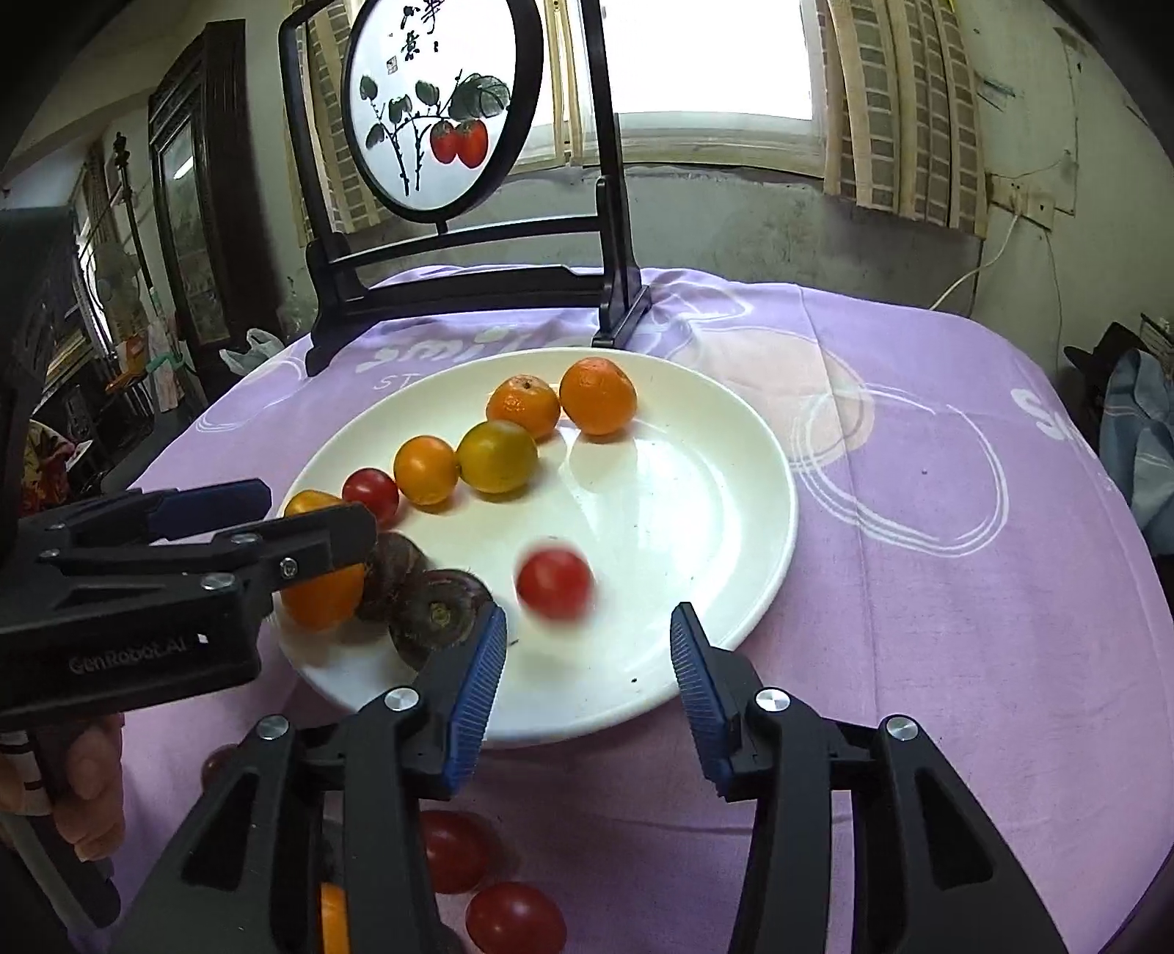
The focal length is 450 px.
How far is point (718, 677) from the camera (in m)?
0.080
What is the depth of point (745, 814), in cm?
11.6
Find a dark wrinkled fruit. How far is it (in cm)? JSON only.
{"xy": [397, 558], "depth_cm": 17.7}
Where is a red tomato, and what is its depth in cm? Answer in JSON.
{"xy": [556, 584], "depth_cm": 16.3}
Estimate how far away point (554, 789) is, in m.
0.131
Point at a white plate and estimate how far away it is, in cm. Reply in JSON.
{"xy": [682, 508], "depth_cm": 21.2}
